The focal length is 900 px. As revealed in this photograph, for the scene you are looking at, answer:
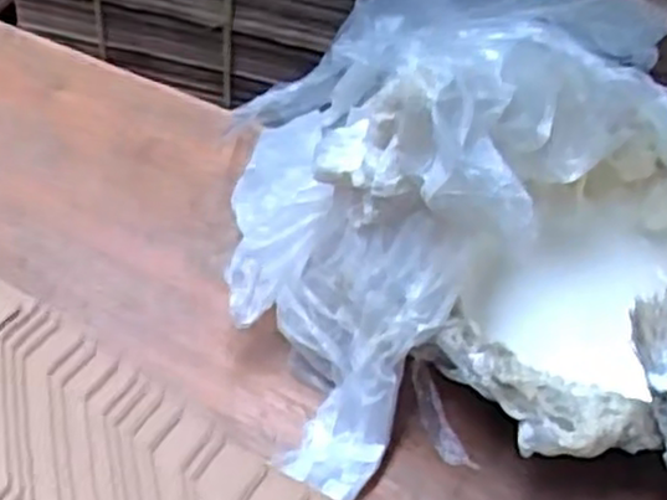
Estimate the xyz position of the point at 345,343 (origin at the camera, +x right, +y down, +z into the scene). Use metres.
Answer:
(0.006, 0.044, 0.423)

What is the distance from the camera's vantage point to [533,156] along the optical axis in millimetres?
434

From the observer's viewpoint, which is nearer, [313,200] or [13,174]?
[313,200]

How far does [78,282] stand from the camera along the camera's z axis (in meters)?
0.476

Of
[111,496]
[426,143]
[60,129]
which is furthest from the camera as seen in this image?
[60,129]

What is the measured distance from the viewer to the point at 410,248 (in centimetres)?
39.3

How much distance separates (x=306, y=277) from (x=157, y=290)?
9.4cm

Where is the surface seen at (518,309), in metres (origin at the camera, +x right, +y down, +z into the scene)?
(0.106, 0.035, 0.523)

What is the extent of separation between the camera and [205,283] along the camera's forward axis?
0.476m

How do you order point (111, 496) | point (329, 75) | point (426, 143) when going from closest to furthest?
point (111, 496) < point (426, 143) < point (329, 75)

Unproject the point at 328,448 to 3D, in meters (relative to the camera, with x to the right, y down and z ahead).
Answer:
(-0.002, 0.091, 0.404)

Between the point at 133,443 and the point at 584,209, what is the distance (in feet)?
0.897

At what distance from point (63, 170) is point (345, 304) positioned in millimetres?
221

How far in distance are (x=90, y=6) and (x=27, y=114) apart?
571mm

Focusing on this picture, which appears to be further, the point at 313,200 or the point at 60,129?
the point at 60,129

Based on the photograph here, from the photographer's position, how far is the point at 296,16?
1.018m

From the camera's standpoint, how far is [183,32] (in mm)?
1075

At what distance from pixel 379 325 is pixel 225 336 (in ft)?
0.303

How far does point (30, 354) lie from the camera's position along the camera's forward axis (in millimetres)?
367

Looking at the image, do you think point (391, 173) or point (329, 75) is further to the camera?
point (329, 75)

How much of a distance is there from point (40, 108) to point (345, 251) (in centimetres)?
26.6

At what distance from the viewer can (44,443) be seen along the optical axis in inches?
13.41

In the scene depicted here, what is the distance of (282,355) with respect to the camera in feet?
1.460
